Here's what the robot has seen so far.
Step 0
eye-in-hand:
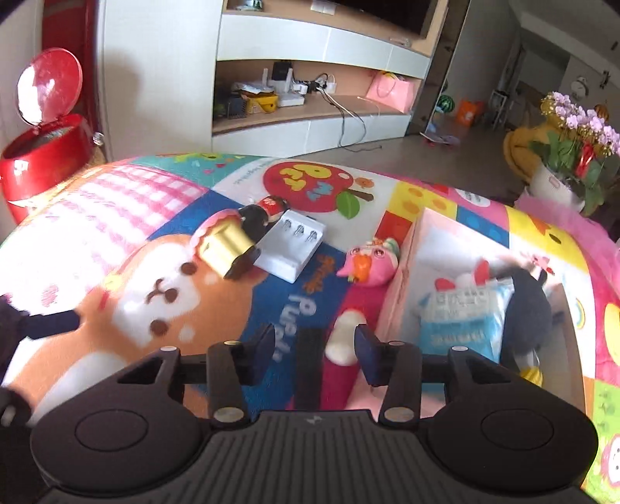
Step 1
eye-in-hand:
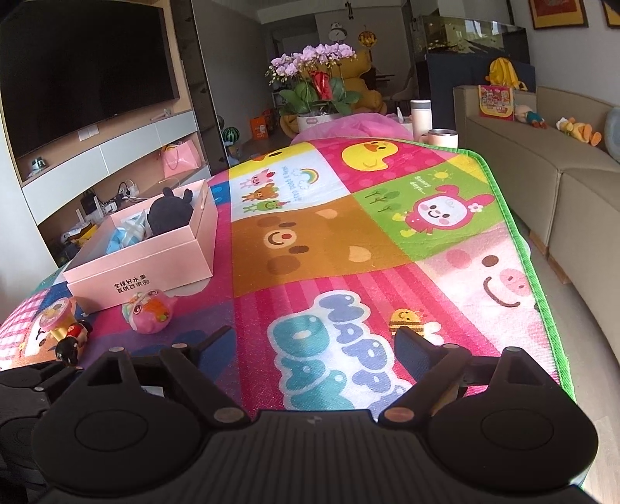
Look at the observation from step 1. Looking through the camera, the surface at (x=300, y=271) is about 30.1 centimetres away.
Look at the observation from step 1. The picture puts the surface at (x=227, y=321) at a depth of 25.1 centimetres.
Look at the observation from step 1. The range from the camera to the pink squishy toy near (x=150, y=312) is 23.0 centimetres.
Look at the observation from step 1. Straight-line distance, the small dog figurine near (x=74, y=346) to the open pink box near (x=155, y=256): 14.2 centimetres.
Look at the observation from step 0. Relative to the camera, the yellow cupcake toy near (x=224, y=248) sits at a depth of 22.2 centimetres.
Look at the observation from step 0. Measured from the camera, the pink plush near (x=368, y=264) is 24.5 centimetres away.
